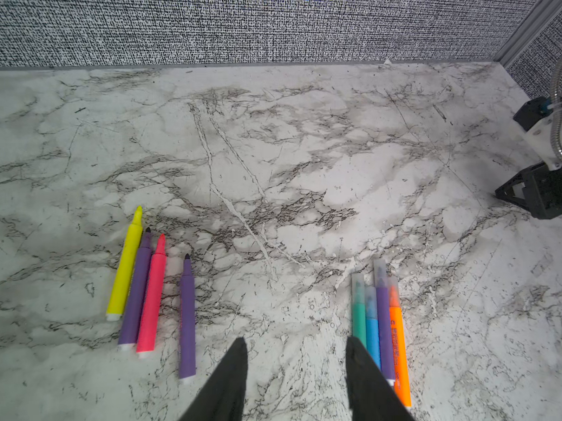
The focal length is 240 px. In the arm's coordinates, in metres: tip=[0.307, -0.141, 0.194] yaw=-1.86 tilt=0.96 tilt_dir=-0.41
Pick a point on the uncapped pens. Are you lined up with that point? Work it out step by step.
Uncapped pens: pixel (151, 291)
Spot straight below the gripper: (266, 346)
Error right in the image: about -0.126 m
Error up in the image: about 0.049 m
Image right, in the arm's axes = (cos(yaw), sin(yaw)) = (cos(-1.86), sin(-1.86)) = (-0.285, -0.958)
Image up, in the arm's axes = (-sin(yaw), cos(yaw)) = (0.958, -0.285)
Move = error right * image right + error up * image up = -0.126 * (-0.285, -0.958) + 0.049 * (0.958, -0.285) = (0.083, 0.107) m
Target = tip + move = (0.307, -0.141) + (0.083, 0.107) = (0.390, -0.034) m
Length of the move = sqrt(0.083^2 + 0.107^2) = 0.135 m
Lined up (within 0.02 m)? 0.135 >= 0.02, so no
